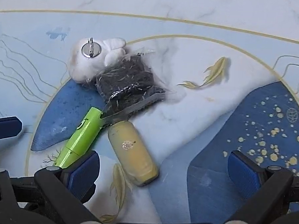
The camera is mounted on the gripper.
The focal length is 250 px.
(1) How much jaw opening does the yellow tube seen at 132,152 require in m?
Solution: 0.023 metres
